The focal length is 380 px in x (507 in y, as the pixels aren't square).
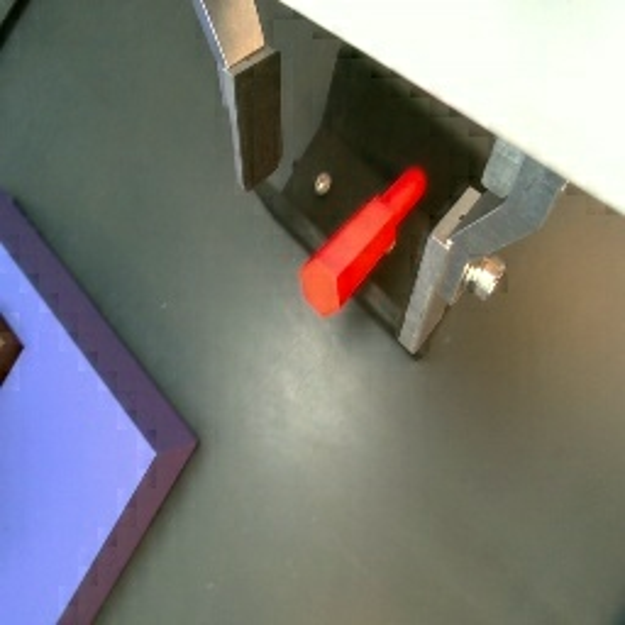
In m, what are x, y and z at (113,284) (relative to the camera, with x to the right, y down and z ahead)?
(-0.142, -0.017, 0.281)

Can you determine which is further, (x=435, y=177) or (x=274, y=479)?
(x=274, y=479)

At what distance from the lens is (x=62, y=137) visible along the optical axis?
304 millimetres

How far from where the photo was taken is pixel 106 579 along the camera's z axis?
0.777 feet

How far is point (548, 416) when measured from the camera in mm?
218

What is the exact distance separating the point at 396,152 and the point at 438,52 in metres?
0.171

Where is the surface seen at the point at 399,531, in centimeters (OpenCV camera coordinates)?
(5.6, 9.7, 22.7)

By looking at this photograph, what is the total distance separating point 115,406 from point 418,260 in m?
0.188

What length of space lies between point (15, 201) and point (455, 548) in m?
0.374

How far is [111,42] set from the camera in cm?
30.5

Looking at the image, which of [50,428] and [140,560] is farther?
[140,560]

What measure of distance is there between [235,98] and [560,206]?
19.8 centimetres

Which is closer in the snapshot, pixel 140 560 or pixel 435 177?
pixel 435 177

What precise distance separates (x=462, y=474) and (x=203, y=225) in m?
0.209

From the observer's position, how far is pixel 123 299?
10.96 inches

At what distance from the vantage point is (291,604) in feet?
0.768

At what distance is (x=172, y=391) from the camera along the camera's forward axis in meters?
0.264

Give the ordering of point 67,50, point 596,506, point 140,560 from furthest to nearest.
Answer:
1. point 67,50
2. point 140,560
3. point 596,506

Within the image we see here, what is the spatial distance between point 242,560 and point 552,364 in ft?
0.684

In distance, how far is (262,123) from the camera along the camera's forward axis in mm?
165

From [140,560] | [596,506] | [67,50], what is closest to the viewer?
[596,506]

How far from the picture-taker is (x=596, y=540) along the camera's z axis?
20.7 centimetres

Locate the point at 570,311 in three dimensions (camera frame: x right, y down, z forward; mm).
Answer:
(155, -2, 222)
